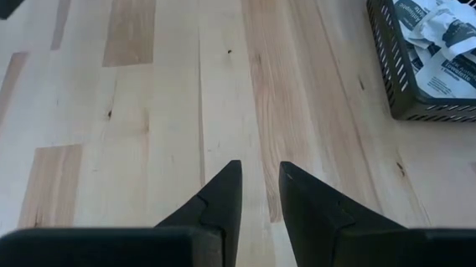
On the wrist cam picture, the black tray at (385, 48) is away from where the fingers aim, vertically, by 1.5 inches up.
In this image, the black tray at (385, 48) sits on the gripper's right.
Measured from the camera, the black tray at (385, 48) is 8.4 inches away.
